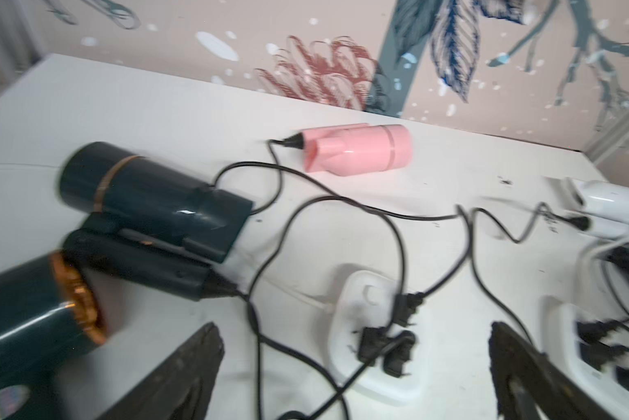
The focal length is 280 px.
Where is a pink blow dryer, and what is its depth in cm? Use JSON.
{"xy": [344, 149], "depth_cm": 37.2}
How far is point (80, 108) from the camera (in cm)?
36.3
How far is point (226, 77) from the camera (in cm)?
49.9
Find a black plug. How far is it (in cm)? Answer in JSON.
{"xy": [399, 355], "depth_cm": 23.0}
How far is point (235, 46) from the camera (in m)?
0.468
